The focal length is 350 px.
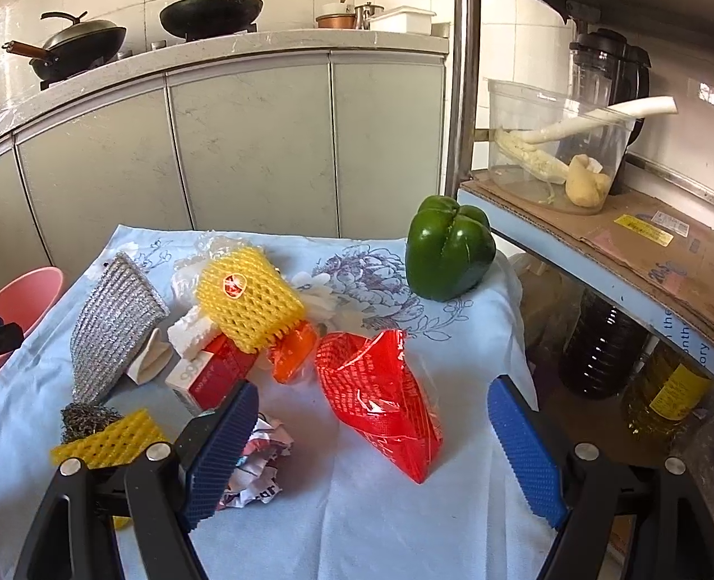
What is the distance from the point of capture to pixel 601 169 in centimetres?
37.5

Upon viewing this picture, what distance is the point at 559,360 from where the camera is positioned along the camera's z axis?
666mm

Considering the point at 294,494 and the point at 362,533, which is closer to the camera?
the point at 362,533

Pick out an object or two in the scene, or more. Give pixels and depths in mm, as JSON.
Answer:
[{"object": "cloth", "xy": [361, 535], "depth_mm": 151}, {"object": "wrapper", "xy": [381, 395], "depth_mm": 171}]

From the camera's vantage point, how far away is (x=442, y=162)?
1.056 meters

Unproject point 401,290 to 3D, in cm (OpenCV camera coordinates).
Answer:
(4.2, 0.1, 32.5)

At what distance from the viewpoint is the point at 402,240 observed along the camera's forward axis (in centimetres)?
37.4

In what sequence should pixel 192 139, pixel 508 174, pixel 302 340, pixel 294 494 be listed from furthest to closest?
pixel 192 139 > pixel 508 174 > pixel 302 340 > pixel 294 494

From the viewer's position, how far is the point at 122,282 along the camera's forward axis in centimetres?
24.6

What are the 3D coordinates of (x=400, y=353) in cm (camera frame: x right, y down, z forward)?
(2.1, 3.0, 16.2)

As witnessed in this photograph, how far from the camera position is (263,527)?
15.4 centimetres

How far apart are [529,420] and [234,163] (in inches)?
31.88

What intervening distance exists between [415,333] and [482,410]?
88 millimetres

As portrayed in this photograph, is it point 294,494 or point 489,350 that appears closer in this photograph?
point 294,494

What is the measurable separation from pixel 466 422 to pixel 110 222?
81.5 cm

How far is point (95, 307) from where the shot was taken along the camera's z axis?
239 mm

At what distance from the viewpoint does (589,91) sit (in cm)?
42.8

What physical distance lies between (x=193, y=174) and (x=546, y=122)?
2.357 feet
